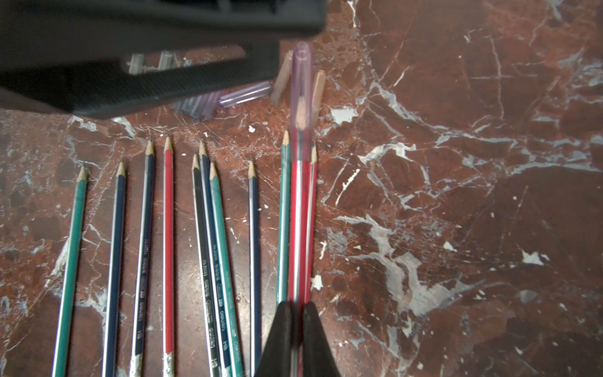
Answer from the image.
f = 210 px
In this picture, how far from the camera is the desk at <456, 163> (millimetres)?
156 mm
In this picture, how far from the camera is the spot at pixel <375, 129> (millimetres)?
168 mm
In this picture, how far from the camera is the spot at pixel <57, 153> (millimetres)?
210 mm
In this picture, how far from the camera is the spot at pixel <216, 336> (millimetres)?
155 mm
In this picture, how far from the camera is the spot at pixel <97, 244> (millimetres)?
187 mm
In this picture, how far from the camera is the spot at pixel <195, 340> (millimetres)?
161 mm
